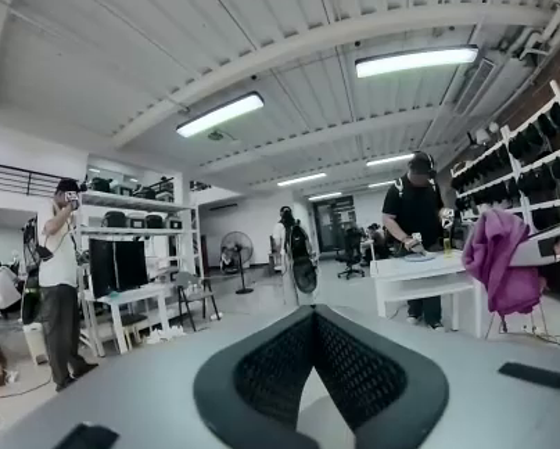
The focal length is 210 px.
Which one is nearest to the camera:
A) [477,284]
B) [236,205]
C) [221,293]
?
[477,284]

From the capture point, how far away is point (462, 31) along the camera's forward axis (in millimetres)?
1123

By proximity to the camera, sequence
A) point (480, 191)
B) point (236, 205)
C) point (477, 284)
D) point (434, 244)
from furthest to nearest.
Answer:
point (236, 205) > point (480, 191) > point (434, 244) > point (477, 284)

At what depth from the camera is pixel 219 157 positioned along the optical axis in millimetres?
4192

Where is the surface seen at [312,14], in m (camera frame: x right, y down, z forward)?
(0.216, -1.789, 1.274)

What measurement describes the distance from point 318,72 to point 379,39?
0.777 metres

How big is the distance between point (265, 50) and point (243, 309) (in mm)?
3704

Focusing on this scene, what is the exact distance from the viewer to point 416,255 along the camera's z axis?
1542 mm

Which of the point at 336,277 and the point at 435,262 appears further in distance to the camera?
the point at 336,277

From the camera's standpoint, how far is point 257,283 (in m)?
5.488

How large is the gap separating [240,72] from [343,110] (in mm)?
1760

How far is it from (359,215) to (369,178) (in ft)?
3.330

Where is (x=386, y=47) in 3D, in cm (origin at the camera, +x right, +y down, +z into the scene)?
(106.8, -185.9, 157.5)

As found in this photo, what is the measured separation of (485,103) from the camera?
6.224ft

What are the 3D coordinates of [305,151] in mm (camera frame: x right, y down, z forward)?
(530, -1564, 4306)

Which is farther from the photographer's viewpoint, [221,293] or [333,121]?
[221,293]

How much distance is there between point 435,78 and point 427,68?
1.015 ft

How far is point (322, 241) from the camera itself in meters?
5.707

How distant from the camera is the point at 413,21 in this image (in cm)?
107.1

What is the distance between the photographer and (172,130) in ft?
9.760

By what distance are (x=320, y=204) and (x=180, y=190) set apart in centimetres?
350.7

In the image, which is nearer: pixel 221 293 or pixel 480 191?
pixel 480 191

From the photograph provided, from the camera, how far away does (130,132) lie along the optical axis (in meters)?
2.538
